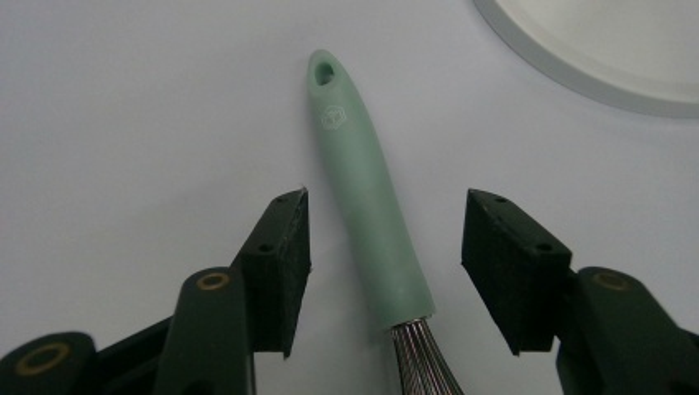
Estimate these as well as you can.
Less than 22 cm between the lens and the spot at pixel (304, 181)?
yes
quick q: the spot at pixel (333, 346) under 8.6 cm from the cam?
no
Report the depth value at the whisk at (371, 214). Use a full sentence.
The camera sees the whisk at (371, 214) at a depth of 13.0 cm.
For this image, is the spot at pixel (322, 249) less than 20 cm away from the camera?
yes
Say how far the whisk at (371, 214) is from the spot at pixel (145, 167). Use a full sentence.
The distance separating the whisk at (371, 214) and the spot at pixel (145, 167) is roughly 10.5 cm.
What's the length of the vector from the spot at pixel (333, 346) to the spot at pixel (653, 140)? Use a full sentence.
As the crow flies, the spot at pixel (333, 346) to the spot at pixel (653, 140) is 17.8 cm.
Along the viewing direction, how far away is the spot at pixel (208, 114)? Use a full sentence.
The spot at pixel (208, 114) sits 16.7 cm from the camera.
